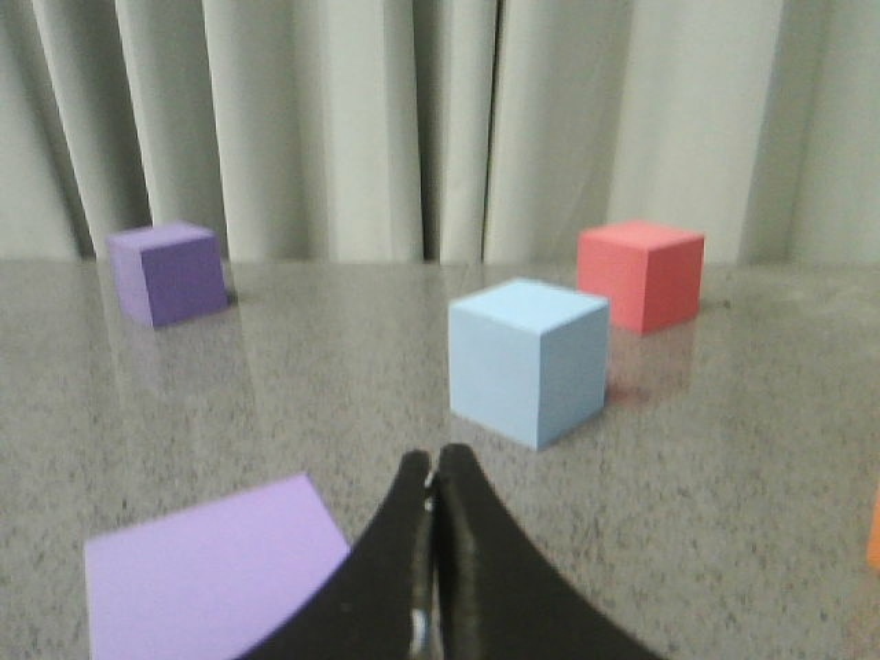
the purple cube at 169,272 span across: 8.2cm.
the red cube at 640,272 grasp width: 8.5cm.
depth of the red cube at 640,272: 45.4cm.
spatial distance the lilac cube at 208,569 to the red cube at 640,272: 35.5cm.
